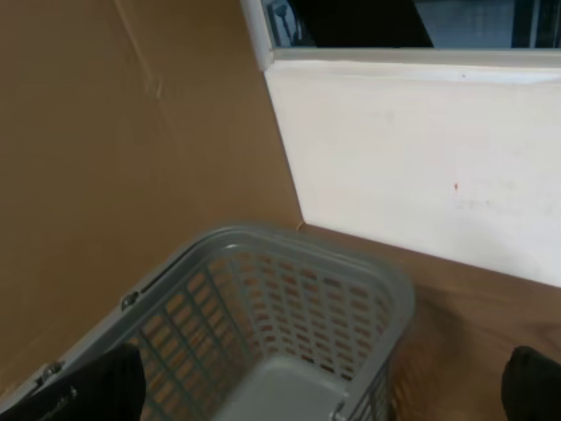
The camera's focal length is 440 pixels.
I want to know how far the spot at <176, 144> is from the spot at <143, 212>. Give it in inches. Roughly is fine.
I'd say 4 inches.
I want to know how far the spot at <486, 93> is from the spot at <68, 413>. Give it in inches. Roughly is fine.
I'd say 25 inches.
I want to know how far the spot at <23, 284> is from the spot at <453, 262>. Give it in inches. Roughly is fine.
I'd say 27 inches.
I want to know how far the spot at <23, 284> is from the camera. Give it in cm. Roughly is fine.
It's about 55 centimeters away.
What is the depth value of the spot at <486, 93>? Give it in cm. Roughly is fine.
About 58 centimeters from the camera.
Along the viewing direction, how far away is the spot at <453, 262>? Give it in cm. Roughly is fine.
About 79 centimeters.
